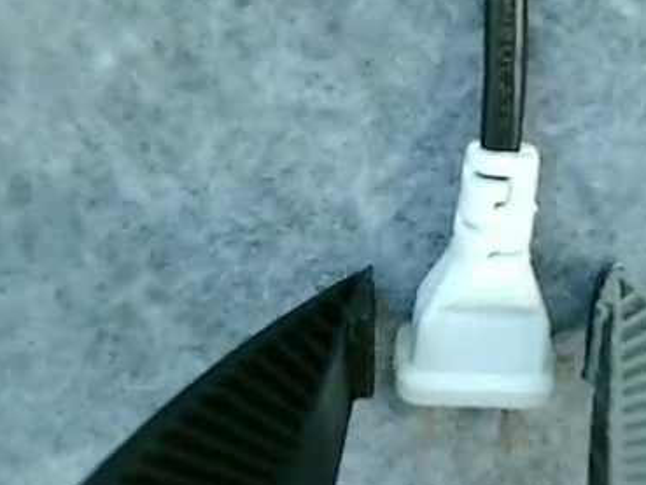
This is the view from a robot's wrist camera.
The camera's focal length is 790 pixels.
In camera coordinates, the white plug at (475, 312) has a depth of 4 inches.
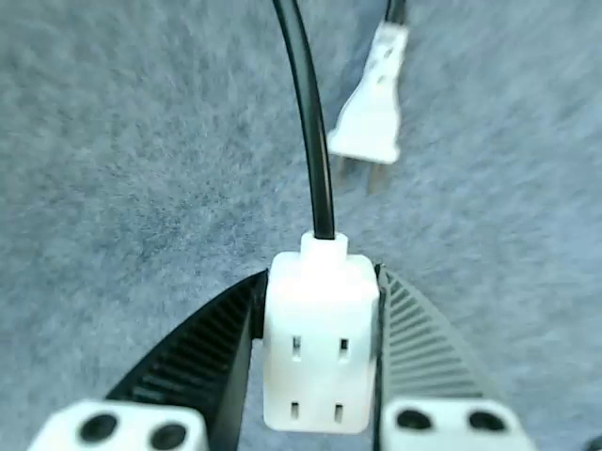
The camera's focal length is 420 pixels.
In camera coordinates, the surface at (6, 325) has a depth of 8 inches.
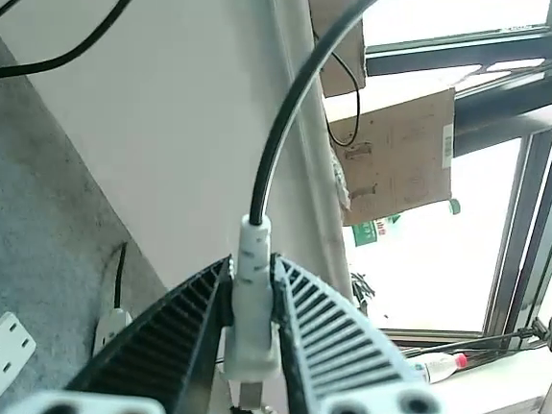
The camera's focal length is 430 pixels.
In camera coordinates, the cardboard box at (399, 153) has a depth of 25 inches.
